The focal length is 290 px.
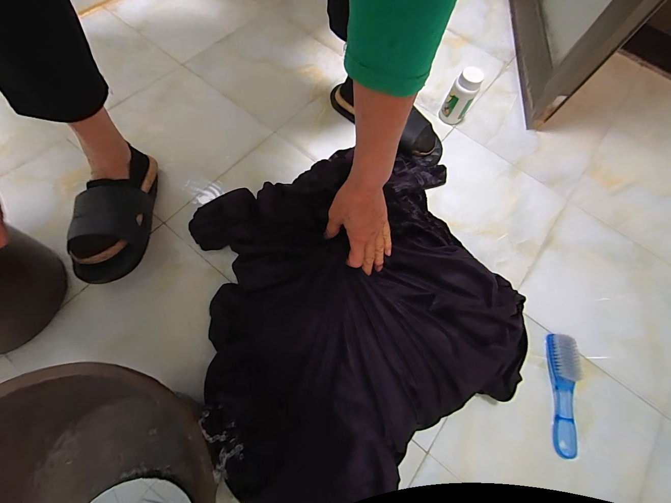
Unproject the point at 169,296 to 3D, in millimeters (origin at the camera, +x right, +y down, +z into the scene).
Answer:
(-286, 78, 499)

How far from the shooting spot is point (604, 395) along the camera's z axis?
0.49 m

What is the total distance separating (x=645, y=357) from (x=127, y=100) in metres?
1.13

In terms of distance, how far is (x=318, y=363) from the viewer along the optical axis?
0.41 meters

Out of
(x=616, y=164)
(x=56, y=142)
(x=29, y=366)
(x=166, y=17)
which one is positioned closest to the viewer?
(x=29, y=366)

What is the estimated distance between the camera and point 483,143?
0.68m

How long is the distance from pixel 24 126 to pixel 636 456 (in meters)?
1.25

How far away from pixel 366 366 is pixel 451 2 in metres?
0.40

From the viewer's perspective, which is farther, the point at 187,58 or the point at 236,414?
the point at 187,58

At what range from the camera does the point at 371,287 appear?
45.7 centimetres

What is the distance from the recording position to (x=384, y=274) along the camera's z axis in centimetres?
49.0

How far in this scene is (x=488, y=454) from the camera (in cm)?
45.5

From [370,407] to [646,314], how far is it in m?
0.53

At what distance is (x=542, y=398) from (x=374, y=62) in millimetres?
562

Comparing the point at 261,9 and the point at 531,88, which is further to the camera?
the point at 261,9

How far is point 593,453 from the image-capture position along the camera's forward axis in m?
0.46

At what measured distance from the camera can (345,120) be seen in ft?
2.16

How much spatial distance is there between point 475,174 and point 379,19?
48.8cm

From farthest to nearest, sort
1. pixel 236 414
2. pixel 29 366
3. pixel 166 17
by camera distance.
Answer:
1. pixel 166 17
2. pixel 29 366
3. pixel 236 414

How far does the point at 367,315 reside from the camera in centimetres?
43.8

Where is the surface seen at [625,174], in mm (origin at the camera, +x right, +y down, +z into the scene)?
(626, -165, 624)

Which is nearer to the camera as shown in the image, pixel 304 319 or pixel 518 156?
pixel 304 319

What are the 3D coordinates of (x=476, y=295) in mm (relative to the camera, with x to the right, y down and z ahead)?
(221, 68, 454)
